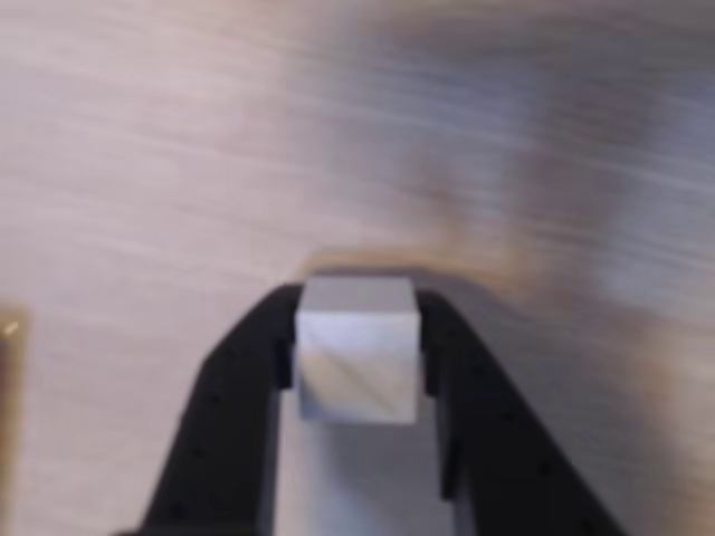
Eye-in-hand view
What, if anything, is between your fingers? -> A small whitish block
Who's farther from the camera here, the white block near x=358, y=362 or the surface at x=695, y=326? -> The surface at x=695, y=326.
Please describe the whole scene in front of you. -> Two dark gripper fingers come in from the bottom of the view, with a small pale block between their tips. Behind them is a light, streaked surface with blurry shadows across it. A brownish strip is partly visible at the left edge, and the whole image is soft and out of focus.
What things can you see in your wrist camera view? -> Black gripper fingers, a pale block, a light streaked surface
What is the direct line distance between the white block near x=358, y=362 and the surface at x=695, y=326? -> 125 mm.
